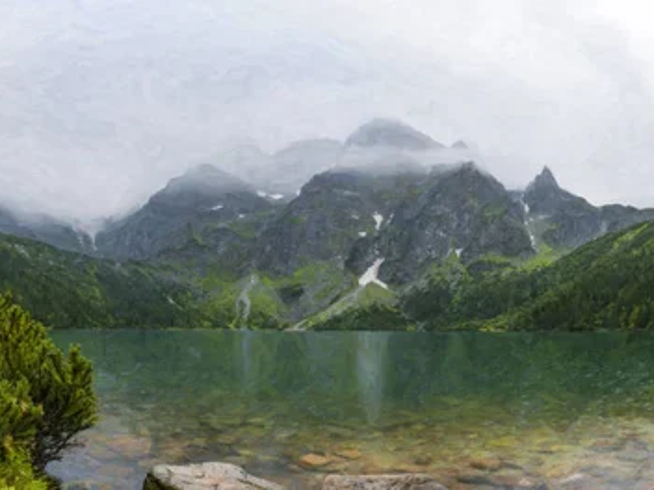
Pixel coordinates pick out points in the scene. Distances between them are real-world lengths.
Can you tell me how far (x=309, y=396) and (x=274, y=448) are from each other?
21.4 metres

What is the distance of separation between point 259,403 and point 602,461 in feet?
88.8

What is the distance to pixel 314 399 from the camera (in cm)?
5049

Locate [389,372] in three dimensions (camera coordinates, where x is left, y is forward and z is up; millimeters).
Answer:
(-8293, 78938, -16862)

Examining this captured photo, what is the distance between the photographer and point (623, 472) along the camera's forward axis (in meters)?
26.0

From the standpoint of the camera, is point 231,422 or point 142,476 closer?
point 142,476

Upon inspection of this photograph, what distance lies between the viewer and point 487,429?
35.8 meters

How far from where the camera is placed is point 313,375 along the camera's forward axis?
74.7 m

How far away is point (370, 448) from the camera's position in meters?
32.0

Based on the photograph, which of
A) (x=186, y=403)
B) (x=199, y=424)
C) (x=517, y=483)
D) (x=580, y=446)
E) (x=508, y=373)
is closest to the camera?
(x=517, y=483)

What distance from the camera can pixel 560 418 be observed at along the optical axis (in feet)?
126

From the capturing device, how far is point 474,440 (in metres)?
32.9

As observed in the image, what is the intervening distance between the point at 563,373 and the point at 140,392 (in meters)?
45.6

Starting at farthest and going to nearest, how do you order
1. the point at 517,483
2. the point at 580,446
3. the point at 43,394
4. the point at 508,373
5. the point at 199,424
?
the point at 508,373 → the point at 199,424 → the point at 580,446 → the point at 517,483 → the point at 43,394

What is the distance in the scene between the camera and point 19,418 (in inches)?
609

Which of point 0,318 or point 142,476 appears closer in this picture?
point 0,318

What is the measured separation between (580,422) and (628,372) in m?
33.0

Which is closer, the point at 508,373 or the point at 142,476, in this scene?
the point at 142,476

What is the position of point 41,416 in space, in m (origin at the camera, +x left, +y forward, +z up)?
(8.14, 17.18, -4.91)

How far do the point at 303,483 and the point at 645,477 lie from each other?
14474 mm

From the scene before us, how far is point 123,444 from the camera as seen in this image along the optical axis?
31.5 metres

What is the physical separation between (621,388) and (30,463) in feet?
159

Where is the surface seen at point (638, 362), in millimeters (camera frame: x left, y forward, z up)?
(-39967, 75926, -15137)
